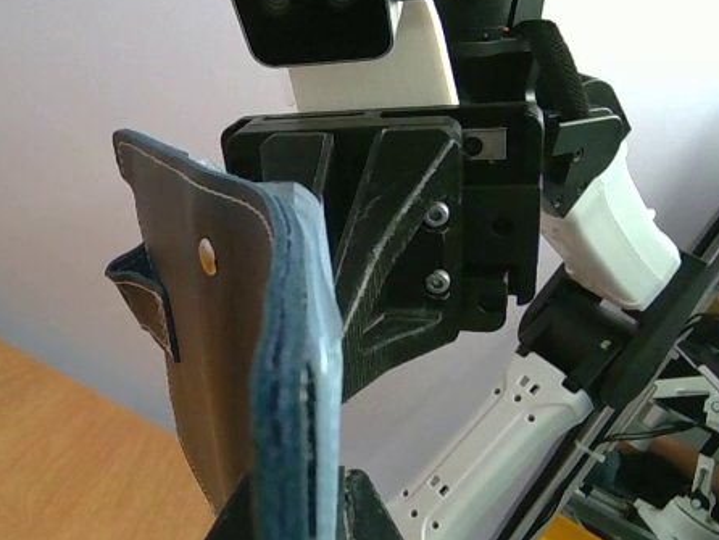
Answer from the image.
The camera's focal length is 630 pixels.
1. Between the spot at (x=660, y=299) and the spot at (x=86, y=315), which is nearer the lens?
the spot at (x=660, y=299)
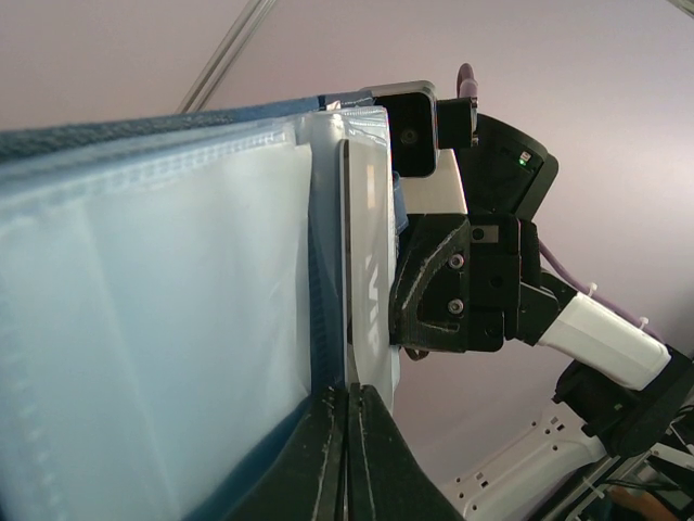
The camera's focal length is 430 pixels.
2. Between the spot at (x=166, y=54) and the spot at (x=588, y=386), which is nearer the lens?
the spot at (x=588, y=386)
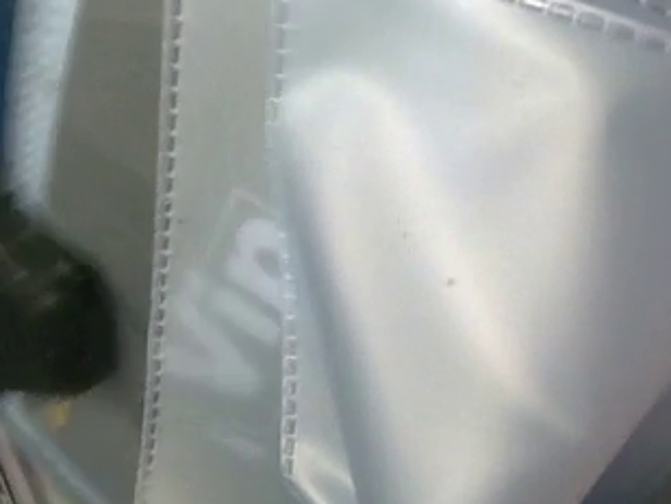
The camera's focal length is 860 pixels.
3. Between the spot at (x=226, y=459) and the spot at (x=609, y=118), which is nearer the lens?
the spot at (x=609, y=118)
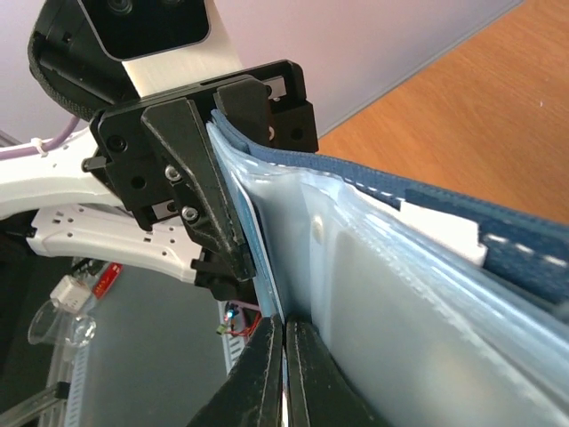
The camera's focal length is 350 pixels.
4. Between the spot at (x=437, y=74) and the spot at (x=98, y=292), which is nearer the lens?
the spot at (x=437, y=74)
